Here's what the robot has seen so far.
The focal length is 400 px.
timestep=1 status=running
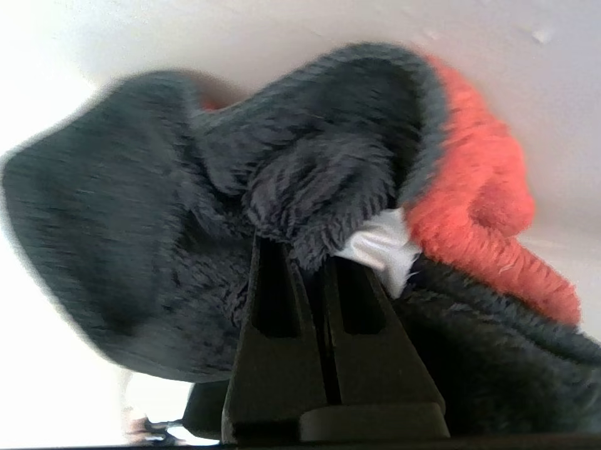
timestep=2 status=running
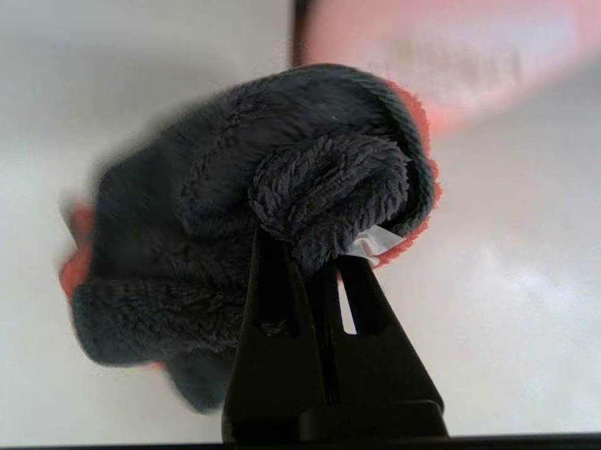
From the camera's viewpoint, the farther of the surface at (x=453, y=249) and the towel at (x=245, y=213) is the surface at (x=453, y=249).
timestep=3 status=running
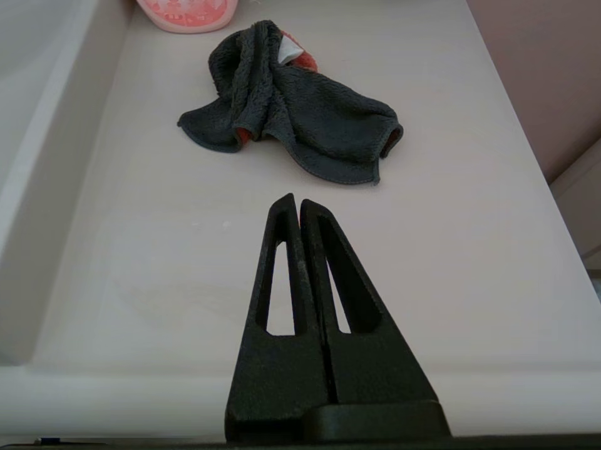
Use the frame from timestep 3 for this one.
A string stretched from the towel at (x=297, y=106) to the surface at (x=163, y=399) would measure 23.3 cm.
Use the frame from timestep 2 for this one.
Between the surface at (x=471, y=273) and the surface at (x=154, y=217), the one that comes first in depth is the surface at (x=154, y=217).
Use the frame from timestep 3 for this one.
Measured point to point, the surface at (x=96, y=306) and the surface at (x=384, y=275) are 19.7 cm apart.
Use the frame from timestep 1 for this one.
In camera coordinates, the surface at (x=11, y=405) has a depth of 11.7 cm.
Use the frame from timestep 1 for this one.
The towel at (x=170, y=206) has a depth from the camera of 12.3 cm.
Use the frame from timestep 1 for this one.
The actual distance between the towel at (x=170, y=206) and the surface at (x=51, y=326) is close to 5.4 cm.
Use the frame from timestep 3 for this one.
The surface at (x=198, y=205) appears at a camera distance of 30.6 cm.
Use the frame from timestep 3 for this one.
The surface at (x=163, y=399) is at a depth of 23.3 cm.
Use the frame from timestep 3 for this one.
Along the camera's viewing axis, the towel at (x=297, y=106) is 32.4 cm out.
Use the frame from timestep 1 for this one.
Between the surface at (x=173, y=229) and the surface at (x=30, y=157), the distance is 4.8 cm.
